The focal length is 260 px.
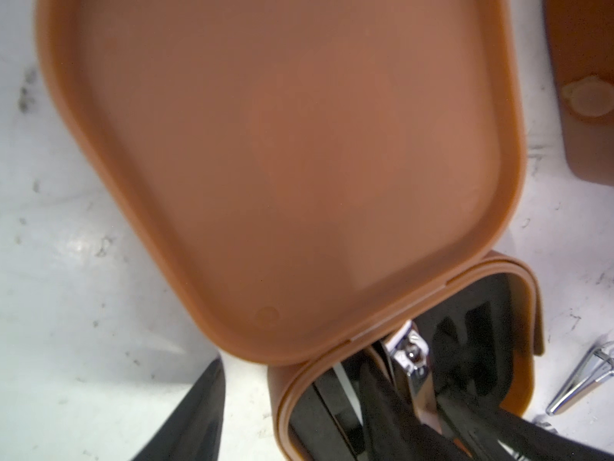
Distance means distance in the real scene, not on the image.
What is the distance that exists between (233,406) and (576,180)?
16.4cm

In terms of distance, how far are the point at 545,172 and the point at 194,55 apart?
127 millimetres

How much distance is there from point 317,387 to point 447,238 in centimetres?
6.2

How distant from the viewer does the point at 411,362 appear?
0.088 metres

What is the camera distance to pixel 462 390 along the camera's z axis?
114mm

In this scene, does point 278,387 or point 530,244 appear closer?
point 278,387

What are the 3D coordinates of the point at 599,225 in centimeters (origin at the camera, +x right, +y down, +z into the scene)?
(13.5, -0.2, 12.6)

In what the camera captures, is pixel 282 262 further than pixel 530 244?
No

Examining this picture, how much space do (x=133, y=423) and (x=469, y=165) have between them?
142mm

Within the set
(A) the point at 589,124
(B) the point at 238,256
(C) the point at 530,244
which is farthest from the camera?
(C) the point at 530,244

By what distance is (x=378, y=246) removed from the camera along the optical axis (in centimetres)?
8.0

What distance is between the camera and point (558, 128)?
0.098 meters

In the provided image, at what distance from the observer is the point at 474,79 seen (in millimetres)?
73

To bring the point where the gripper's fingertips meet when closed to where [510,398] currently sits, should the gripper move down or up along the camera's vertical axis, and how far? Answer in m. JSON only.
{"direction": "down", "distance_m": 0.022}

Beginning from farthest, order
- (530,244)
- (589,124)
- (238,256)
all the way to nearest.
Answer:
(530,244) > (589,124) > (238,256)

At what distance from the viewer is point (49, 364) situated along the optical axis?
76 millimetres

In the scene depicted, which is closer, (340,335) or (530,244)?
(340,335)

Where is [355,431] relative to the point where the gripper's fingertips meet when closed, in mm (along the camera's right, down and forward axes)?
(22, 21, 3)

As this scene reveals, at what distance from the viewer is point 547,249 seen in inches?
4.79

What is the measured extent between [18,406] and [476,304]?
0.157 meters

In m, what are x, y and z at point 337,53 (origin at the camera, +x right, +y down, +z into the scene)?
(0.007, -0.040, 0.062)

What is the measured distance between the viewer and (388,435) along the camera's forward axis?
0.076 metres

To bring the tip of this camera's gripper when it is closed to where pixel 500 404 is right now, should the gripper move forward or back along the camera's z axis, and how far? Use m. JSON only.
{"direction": "forward", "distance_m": 0.029}

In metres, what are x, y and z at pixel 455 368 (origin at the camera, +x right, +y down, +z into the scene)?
(0.060, 0.052, 0.108)

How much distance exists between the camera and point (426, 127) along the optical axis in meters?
0.073

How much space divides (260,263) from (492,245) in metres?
0.074

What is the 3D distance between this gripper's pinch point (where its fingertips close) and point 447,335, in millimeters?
58
